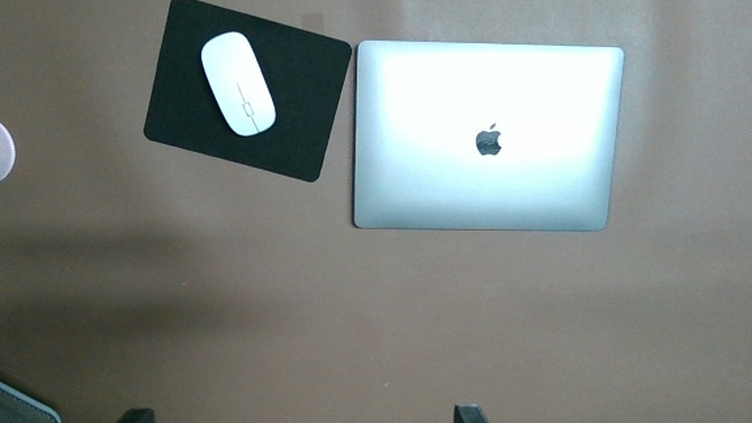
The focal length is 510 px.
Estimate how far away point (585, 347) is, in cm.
63.8
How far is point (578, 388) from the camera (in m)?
0.648
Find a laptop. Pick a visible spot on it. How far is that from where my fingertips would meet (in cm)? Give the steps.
Where the fingertips would meet: pixel (307, 417), depth ≈ 16.4 cm
Laptop: pixel (481, 135), depth ≈ 58.5 cm
Forward = object depth - fingertip depth = 58.5 - 16.4 = 42.1 cm
Right of the fingertips ≈ 17.5 cm
Down from the fingertips ≈ -16.6 cm
Total distance = sqrt(forward^2 + right^2 + down^2) = sqrt(42.1^2 + 17.5^2 + (-16.6)^2) = 48.5 cm
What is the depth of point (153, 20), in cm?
56.1
